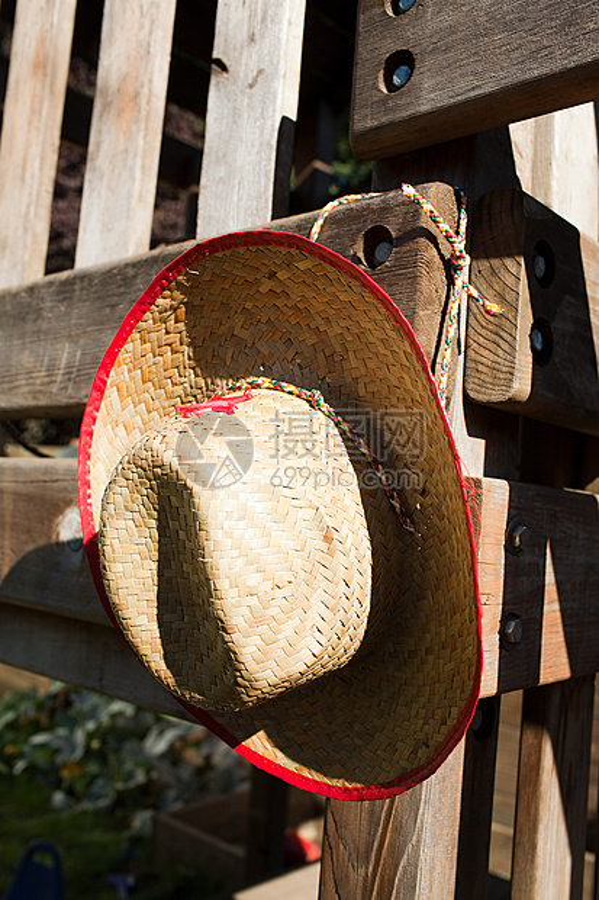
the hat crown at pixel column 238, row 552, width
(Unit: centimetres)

16.9 cm

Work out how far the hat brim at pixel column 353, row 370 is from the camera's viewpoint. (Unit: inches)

28.4 in

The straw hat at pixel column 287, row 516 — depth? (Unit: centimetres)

67.8 cm

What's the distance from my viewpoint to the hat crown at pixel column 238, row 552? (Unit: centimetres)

66.9 cm

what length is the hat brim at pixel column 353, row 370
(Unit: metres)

0.347 m

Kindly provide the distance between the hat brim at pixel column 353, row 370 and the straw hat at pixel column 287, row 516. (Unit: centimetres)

10.1 cm

